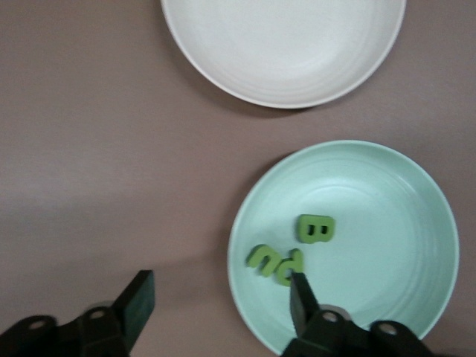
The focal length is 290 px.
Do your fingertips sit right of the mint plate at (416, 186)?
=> nope
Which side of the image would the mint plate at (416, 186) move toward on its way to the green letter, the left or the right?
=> left
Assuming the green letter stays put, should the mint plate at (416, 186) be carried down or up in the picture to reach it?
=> down
